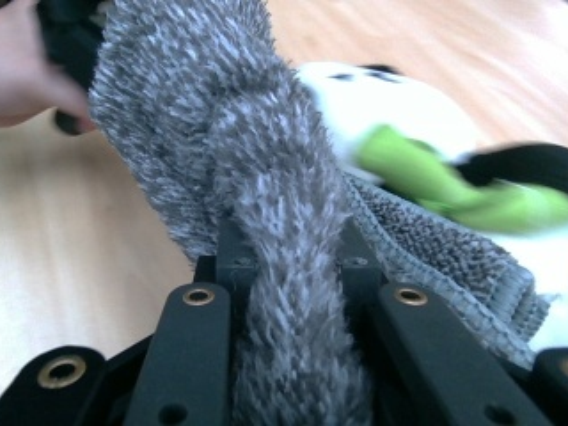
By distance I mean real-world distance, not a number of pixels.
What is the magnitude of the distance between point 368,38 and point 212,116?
1.064 feet

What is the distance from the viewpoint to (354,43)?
36.9cm

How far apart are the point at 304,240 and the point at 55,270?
0.235 m

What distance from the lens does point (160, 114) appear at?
10.6cm

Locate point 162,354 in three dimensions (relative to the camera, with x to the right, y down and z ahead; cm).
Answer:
(-1.9, 2.2, 5.7)

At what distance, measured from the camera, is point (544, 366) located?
6.2 cm

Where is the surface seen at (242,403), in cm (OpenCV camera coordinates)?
(-0.8, 3.6, 7.1)

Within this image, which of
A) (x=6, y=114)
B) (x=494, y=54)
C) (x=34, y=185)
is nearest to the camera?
(x=6, y=114)

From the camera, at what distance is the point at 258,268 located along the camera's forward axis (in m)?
0.081

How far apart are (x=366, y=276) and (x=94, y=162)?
279 millimetres

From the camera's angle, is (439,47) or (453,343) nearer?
(453,343)

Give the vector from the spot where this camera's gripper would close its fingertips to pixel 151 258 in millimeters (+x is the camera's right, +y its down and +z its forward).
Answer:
(-89, 23, 144)

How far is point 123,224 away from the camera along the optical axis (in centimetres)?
26.9

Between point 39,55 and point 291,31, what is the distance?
0.804 feet

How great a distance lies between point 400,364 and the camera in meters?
0.063

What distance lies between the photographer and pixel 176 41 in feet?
0.339

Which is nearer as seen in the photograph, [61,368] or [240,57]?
[61,368]

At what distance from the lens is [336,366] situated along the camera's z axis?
72 millimetres

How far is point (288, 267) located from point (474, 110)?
30.7 centimetres

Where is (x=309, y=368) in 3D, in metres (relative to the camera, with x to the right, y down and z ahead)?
(0.005, 0.028, 0.071)

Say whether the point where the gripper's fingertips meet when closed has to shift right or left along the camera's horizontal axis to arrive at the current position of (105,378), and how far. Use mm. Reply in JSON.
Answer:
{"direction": "left", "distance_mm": 26}

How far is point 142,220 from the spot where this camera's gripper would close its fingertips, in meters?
0.187

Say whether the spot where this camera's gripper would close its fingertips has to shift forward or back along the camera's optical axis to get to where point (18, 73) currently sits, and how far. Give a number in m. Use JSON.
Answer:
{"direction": "forward", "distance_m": 0.089}

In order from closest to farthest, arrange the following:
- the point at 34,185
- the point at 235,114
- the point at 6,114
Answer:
the point at 235,114 < the point at 6,114 < the point at 34,185

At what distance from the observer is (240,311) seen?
81 millimetres

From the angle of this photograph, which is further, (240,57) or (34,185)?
(34,185)
